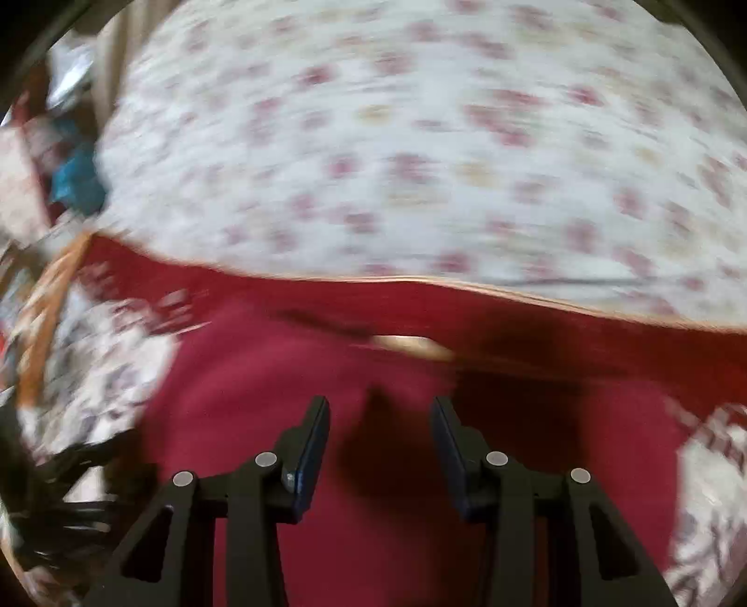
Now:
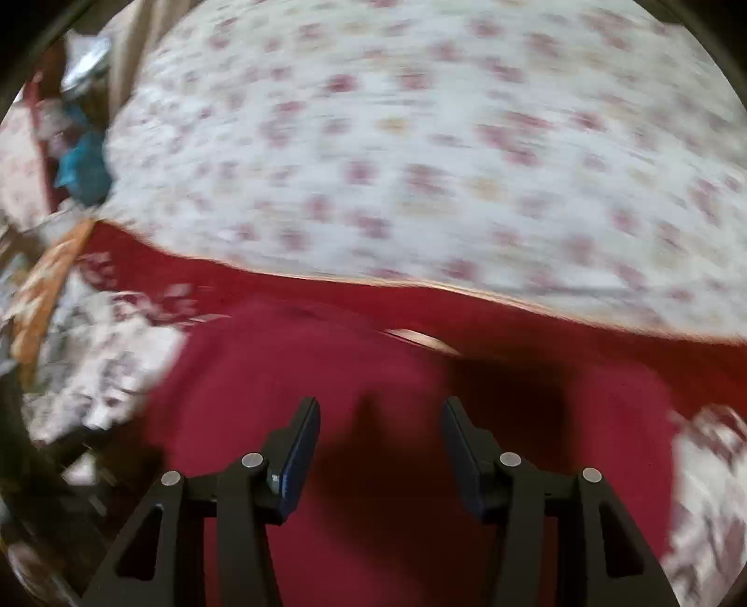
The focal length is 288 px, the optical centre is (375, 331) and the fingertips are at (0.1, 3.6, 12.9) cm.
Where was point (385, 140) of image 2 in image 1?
[368, 130]
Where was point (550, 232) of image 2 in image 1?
[549, 219]
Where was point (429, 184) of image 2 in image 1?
[416, 173]
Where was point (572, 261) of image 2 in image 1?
[574, 249]
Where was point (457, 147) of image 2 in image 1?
[443, 131]
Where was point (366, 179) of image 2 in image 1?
[350, 172]
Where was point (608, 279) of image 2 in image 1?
[614, 267]
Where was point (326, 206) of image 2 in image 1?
[312, 203]
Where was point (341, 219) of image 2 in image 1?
[328, 216]
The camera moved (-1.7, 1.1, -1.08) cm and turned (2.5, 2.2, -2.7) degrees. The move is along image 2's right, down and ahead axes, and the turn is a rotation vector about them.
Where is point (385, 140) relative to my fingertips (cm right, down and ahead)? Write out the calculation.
In image 1: (368, 130)
Lens distortion: too large to triangulate
Estimated depth: about 23.2 cm
Right of the camera: about 1.0 cm
Down from the camera: about -18.2 cm
Offset = (right, down, depth) - fingertips = (1.0, -18.2, 23.2) - (0.1, 3.6, 12.9) = (0.9, -21.8, 10.3) cm
Is that point where the fingertips would close? no
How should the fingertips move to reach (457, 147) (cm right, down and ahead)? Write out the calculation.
In image 1: (443, 131)
Lens distortion: significant, but it mostly cancels in the depth
Without the rotation = (443, 131) rotated by (-2.5, -2.2, 2.7) degrees = (438, 154)
Shift in x = 438 - 457 = -19 px
Pixels from centre = 438 - 375 = 63 px
Depth = (focal length * move right - pixels from centre * move ahead) / shift = (288 * (-1.7) - 63 * (-1.08)) / (-19) = (-489.6 - (-68.04)) / (-19) = -421.56 / (-19) = 22.2 cm
Right of the camera: about 7.7 cm
Down from the camera: about -17.3 cm
Offset = (right, down, depth) - fingertips = (7.7, -17.3, 22.2) - (0.1, 3.6, 12.9) = (7.6, -20.9, 9.3) cm
Is that point where the fingertips would close? no
